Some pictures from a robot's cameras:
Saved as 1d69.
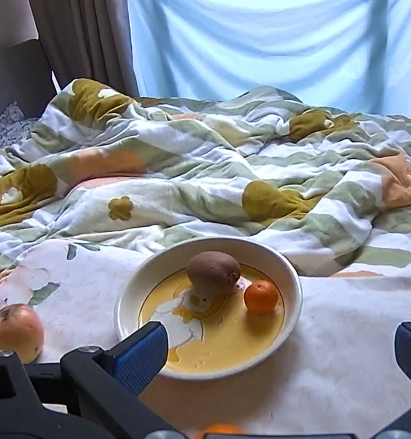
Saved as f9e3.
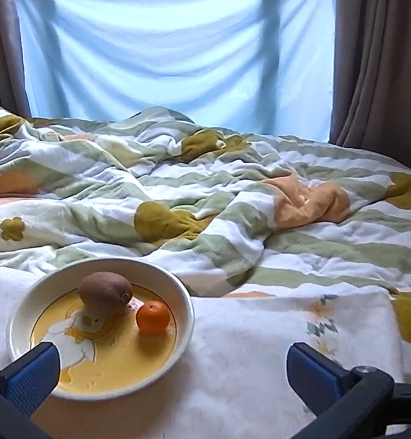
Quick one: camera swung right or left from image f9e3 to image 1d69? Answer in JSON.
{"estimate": "left"}

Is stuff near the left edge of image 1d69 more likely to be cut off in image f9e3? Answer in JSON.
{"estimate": "yes"}

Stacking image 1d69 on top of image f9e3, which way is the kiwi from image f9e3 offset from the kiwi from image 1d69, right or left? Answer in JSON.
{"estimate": "left"}

